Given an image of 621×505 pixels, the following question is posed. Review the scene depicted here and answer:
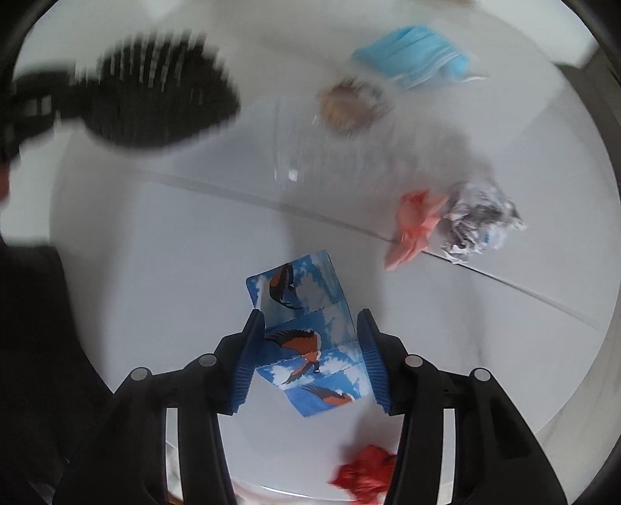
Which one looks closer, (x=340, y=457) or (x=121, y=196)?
(x=340, y=457)

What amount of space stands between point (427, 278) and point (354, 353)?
0.080 m

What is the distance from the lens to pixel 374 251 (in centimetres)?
15.7

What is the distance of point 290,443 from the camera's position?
139mm

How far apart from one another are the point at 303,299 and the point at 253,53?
284 mm

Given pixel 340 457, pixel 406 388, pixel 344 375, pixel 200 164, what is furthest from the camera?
pixel 200 164

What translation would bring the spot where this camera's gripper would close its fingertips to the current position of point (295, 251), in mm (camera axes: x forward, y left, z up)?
(32, 11, 40)

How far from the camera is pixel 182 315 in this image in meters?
0.160

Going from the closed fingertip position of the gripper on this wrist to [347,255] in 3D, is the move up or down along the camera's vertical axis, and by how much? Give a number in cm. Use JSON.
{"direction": "up", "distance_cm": 3.7}

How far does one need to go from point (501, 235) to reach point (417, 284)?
0.066 metres

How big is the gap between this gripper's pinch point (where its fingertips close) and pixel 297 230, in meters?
0.065

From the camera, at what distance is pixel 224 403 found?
0.220 ft

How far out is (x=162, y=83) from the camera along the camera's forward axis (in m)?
0.063

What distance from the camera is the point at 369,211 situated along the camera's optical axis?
0.162 meters

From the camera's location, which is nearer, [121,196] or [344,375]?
[344,375]

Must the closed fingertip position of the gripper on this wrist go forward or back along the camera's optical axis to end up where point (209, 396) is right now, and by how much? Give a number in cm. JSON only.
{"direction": "back", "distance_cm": 6.5}

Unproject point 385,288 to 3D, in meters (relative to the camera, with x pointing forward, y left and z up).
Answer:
(0.153, -0.049, -0.021)

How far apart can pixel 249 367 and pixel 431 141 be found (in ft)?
0.681

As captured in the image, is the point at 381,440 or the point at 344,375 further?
the point at 381,440

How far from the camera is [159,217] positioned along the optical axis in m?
0.175

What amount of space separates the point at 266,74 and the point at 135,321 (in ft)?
0.887

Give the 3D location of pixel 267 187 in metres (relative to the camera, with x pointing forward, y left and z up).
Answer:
(0.170, 0.032, 0.051)

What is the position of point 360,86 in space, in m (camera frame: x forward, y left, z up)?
(0.182, -0.047, 0.161)

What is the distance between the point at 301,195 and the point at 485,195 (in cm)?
12.2

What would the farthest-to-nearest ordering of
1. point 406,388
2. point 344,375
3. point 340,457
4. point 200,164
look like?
point 200,164 → point 340,457 → point 344,375 → point 406,388

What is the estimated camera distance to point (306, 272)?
12.1 cm

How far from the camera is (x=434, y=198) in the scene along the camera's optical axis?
119mm
